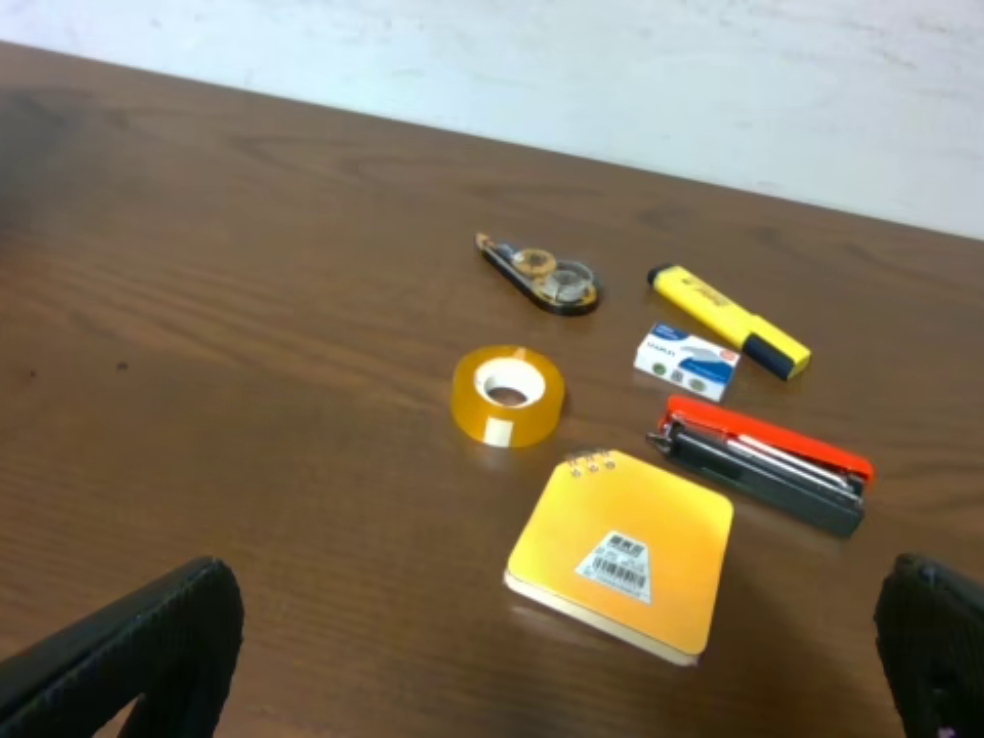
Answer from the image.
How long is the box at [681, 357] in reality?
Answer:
0.051 meters.
